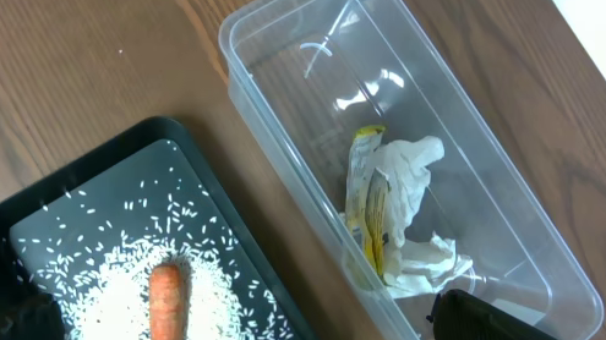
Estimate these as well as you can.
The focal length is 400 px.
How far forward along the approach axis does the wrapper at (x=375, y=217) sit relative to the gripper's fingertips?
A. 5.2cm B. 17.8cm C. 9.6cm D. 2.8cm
B.
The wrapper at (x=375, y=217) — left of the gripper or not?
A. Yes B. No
B.
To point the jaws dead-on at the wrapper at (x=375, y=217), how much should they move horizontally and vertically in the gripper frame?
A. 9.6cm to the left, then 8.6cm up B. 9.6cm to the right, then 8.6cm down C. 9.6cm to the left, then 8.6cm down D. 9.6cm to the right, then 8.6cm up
B.
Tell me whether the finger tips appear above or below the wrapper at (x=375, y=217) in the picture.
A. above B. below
B.
